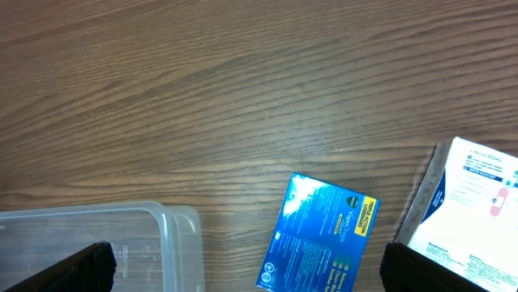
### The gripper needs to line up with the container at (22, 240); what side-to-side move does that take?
Looks like 28.1 centimetres left.

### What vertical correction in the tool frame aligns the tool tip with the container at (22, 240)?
It's 17.2 centimetres down.

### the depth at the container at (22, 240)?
35.1 centimetres, roughly.

